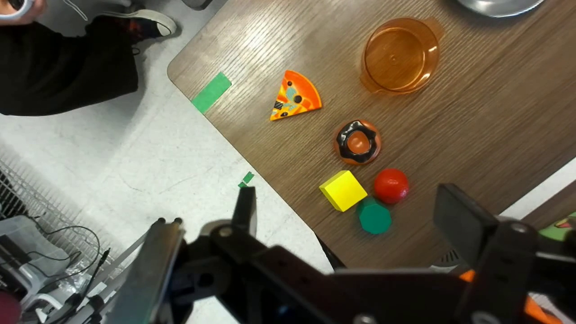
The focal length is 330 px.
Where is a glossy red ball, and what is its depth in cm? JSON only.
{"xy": [391, 186], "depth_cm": 40.8}
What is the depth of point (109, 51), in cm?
92.6
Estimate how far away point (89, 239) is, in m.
1.222
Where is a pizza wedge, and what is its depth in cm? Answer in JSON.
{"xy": [297, 96], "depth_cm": 42.2}
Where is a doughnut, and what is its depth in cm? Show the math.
Pixel: (357, 143)
Opposite edges: (337, 153), (378, 132)
Apparent span = sqrt((378 - 337)^2 + (153 - 132)^2) = 46 px
Actual span: about 5.7 cm
Distance from the camera = focal length * actual span / apparent span = 330 * 5.7 / 46 = 40.9 cm
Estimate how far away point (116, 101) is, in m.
1.189
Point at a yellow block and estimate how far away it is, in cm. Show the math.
Pixel: (343, 191)
Opposite edges: (332, 176), (353, 205)
Apparent span = sqrt((353 - 332)^2 + (205 - 176)^2) = 36 px
Actual span: about 4.5 cm
Distance from the camera = focal length * actual span / apparent span = 330 * 4.5 / 36 = 41.2 cm
